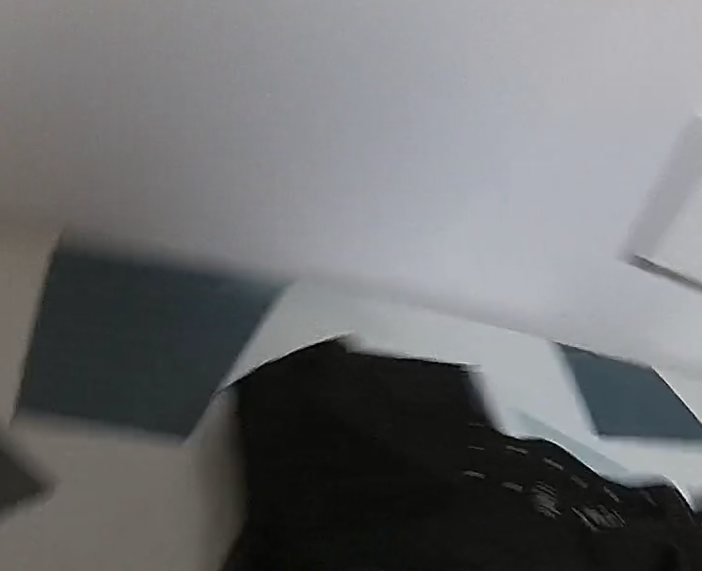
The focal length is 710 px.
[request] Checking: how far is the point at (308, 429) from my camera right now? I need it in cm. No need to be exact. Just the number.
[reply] 24
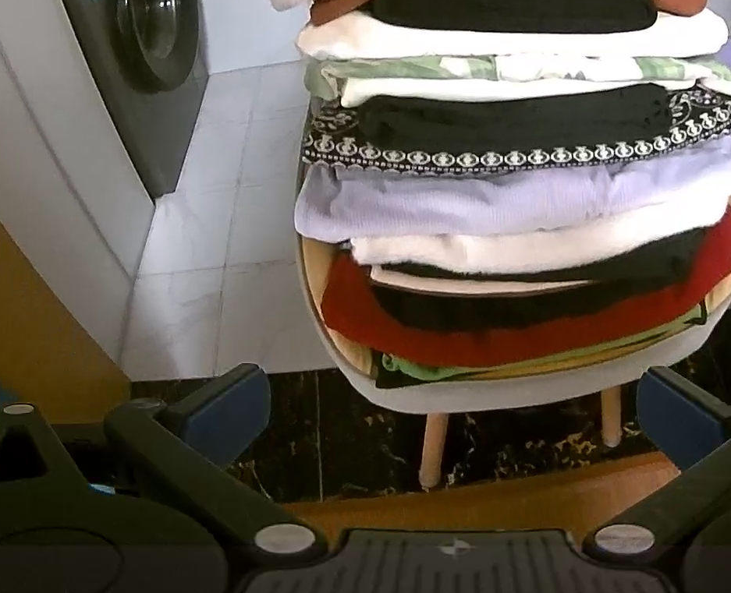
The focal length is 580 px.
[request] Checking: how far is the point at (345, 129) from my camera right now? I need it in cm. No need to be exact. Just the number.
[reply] 54
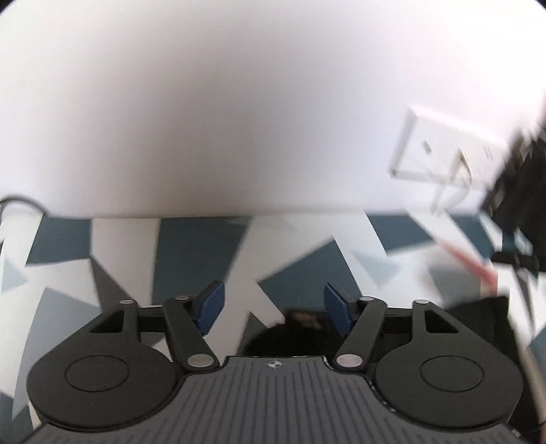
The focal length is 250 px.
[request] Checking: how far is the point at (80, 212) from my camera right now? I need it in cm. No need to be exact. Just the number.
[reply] 26
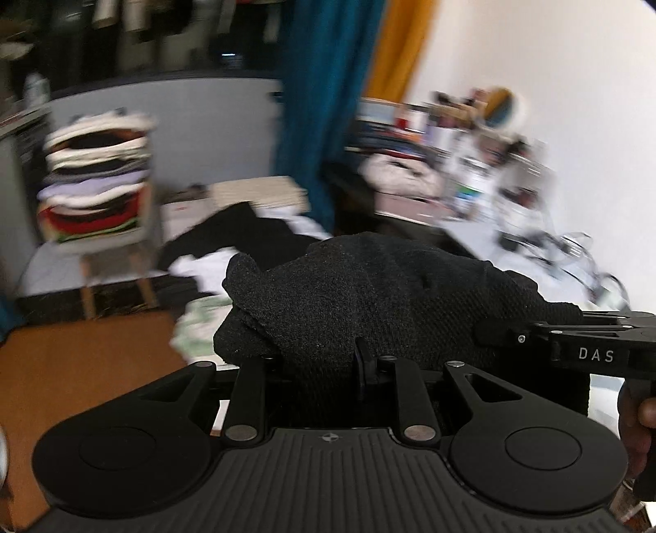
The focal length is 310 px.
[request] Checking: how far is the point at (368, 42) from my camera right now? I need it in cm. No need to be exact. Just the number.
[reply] 89
